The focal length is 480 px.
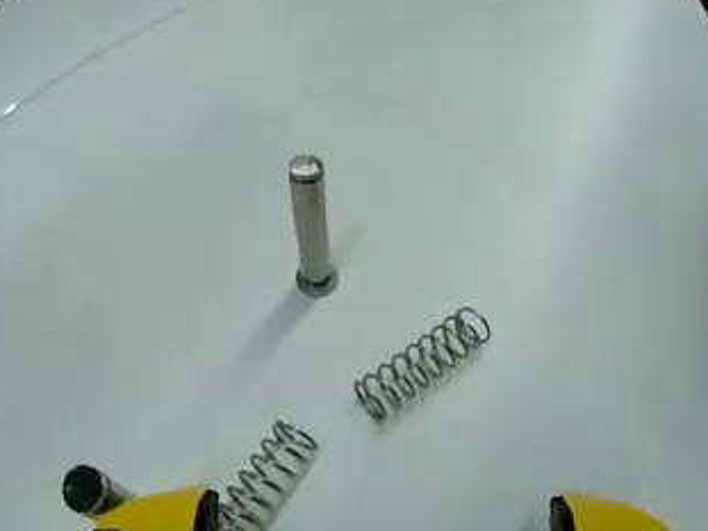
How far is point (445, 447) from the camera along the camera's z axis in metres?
0.148

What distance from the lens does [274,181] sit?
23.8 centimetres

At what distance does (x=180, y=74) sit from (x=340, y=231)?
0.696 feet

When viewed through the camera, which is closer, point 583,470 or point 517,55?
point 583,470

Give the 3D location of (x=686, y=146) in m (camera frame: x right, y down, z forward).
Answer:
(0.230, -0.085, 0.271)

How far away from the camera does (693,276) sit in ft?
0.638

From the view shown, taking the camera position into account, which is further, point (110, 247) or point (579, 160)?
point (579, 160)

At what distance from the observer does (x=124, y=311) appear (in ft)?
0.612

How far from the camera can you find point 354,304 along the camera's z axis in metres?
0.188

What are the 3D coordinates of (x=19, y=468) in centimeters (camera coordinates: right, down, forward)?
(-12.9, 7.4, 13.8)

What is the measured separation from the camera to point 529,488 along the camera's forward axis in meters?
0.137

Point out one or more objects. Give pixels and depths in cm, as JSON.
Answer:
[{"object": "upright pin", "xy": [310, 224], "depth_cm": 16.7}]

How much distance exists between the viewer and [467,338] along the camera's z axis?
0.174 meters

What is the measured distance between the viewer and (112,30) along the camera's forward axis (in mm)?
416

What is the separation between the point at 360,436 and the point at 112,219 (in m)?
0.164

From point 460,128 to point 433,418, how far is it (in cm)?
17.8

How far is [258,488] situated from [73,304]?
0.119 meters
